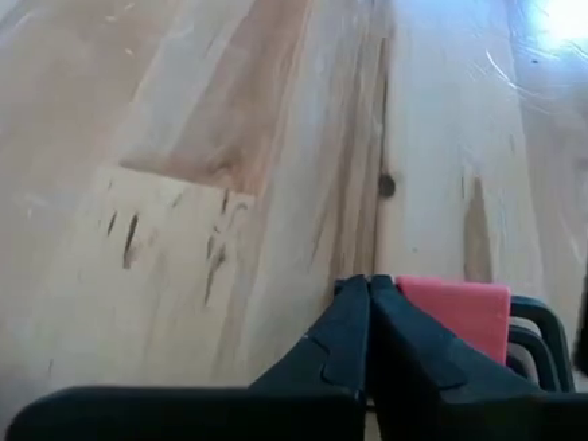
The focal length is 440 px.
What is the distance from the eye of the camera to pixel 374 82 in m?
0.15

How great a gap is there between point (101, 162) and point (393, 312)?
0.09 m

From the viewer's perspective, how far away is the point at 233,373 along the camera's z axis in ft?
0.33

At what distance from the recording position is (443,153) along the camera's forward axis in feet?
0.45

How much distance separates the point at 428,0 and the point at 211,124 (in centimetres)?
10.7

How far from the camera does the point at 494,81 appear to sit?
6.14 inches

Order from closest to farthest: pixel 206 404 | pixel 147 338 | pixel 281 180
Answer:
pixel 206 404, pixel 147 338, pixel 281 180

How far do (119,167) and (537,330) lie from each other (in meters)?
0.12

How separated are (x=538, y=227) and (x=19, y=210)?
0.475 feet

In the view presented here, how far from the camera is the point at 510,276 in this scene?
0.12m

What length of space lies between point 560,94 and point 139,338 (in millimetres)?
164

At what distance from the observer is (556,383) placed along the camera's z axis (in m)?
0.11

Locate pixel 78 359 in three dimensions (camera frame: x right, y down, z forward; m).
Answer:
(-0.047, 0.031, 0.098)

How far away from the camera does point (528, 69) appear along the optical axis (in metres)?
0.16

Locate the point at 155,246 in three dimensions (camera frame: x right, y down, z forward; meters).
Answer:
(-0.035, 0.007, 0.112)

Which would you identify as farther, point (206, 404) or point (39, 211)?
point (39, 211)

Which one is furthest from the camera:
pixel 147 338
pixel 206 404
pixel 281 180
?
pixel 281 180

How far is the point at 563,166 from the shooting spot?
5.59 inches

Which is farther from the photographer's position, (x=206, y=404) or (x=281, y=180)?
(x=281, y=180)

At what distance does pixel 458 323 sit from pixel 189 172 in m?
0.08

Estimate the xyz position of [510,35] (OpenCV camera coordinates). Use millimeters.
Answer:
(87, -74, 169)

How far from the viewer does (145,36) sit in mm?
144
